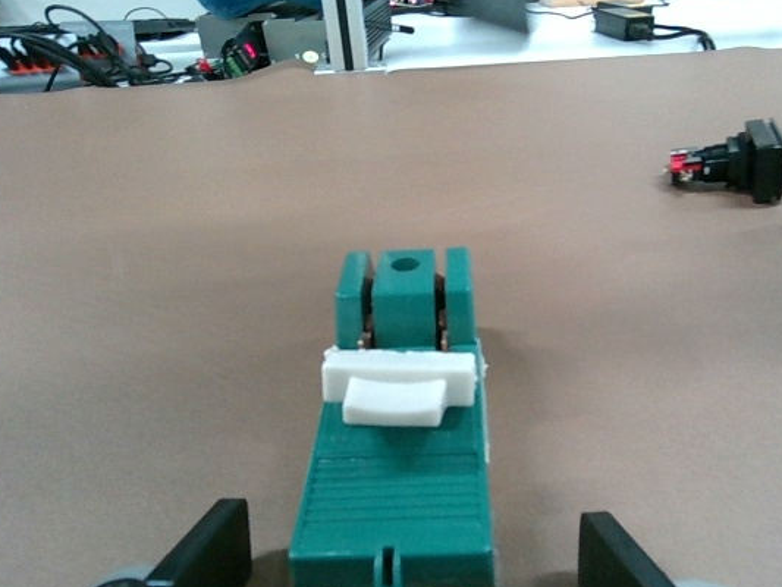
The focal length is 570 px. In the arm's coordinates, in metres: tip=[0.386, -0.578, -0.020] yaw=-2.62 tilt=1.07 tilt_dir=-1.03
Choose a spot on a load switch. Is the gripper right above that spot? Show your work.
Load switch: at (401, 467)
Spot straight below the gripper: (416, 535)
Gap right in the image ~ 0.001 m
Gap up in the image ~ -0.011 m, ignoring height (the point only appears above the landing spot because of the viewpoint)
Image right, in the arm's axes = (cos(yaw), sin(yaw)) = (cos(-2.62), sin(-2.62)) = (-0.867, -0.498)
Image up, in the arm's axes = (-sin(yaw), cos(yaw)) = (0.498, -0.867)
Move = gap right * image right + gap up * image up = 0.001 * (-0.867, -0.498) + (-0.011) * (0.498, -0.867) = (-0.006, 0.009) m
Target = tip + move = (0.386, -0.578) + (-0.006, 0.009) = (0.380, -0.569) m
Length of the move = sqrt((-0.006)**2 + 0.009**2) = 0.011 m
Lined up (within 0.02 m)? 0.011 < 0.02, so yes
